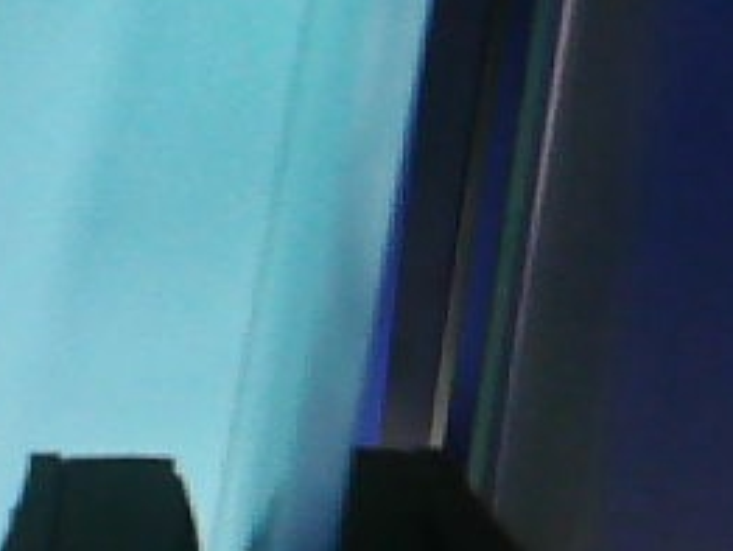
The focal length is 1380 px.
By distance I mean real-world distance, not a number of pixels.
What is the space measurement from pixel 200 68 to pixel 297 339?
0.157 ft

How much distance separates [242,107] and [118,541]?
121 millimetres

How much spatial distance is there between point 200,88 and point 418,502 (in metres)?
0.116

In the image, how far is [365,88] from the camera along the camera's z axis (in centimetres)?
17.3

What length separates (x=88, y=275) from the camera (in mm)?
203

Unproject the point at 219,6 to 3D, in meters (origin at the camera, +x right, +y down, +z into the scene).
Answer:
(-0.022, -0.041, 0.207)

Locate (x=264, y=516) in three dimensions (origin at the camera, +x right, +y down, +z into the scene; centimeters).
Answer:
(-0.7, 1.7, 9.7)

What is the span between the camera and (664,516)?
20.6cm

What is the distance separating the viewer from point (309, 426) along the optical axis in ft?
0.322

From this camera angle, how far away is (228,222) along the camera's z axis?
0.207 m

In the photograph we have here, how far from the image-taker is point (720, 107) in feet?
0.716

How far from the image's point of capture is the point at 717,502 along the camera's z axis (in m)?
0.208

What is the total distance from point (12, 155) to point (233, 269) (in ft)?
0.122

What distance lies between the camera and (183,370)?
8.08 inches

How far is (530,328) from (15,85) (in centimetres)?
8.5

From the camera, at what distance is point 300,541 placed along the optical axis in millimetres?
94

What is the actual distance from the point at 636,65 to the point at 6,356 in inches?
4.16

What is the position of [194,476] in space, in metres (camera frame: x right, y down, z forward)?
(-0.025, 0.030, 0.205)
